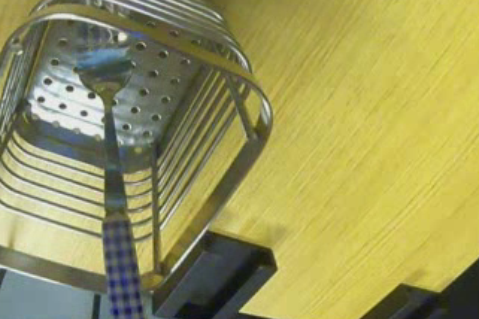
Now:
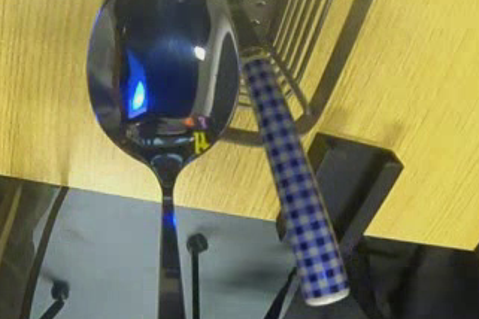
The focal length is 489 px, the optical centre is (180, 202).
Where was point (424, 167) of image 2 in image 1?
[302, 264]
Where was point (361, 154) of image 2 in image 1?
[240, 250]
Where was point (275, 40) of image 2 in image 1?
[163, 145]
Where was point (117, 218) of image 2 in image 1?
hidden
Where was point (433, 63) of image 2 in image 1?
[326, 176]
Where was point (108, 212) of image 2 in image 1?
hidden
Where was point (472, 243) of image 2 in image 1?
out of view
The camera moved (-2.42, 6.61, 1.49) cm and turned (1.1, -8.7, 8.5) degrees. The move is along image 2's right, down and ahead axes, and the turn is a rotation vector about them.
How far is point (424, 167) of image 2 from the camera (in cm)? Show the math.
Match in image 1: (302, 264)
Lens distortion: too large to triangulate
Depth by eye: about 30.2 cm
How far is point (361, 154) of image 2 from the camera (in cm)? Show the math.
Match in image 1: (240, 250)
Lens distortion: too large to triangulate
Depth by eye: about 28.6 cm
